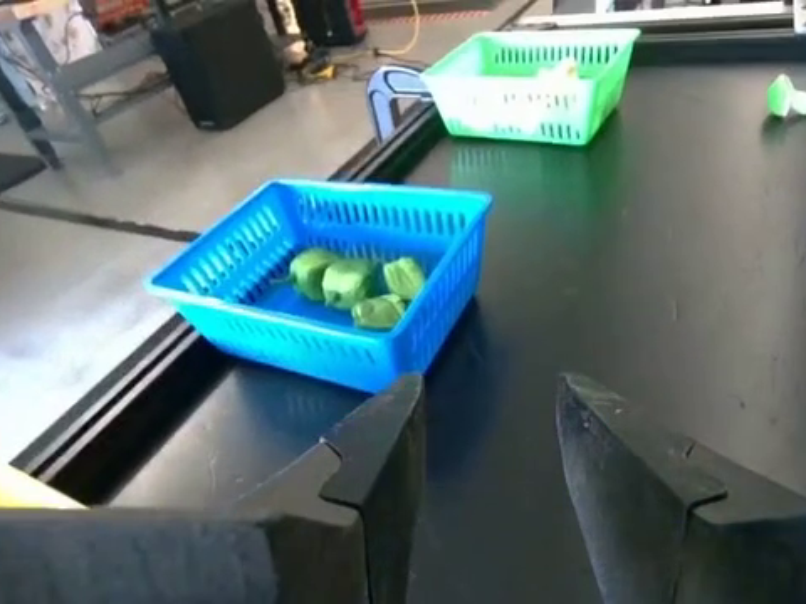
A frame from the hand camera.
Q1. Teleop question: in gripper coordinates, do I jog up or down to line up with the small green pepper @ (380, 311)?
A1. down

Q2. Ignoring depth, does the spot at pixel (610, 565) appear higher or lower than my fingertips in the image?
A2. Lower.

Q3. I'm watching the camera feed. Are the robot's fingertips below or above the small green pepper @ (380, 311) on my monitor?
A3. Below.

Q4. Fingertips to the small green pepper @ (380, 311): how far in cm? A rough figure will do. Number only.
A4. 17

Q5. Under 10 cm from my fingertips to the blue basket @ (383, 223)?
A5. No.

